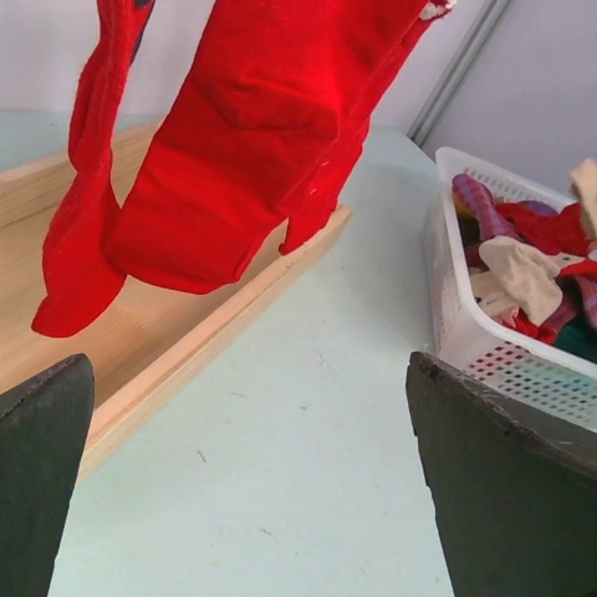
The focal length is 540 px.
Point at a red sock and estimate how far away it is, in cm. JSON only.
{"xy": [290, 56], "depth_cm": 19.5}
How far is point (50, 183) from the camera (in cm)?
49.5
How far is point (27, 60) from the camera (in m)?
0.574
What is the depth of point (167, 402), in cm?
41.1
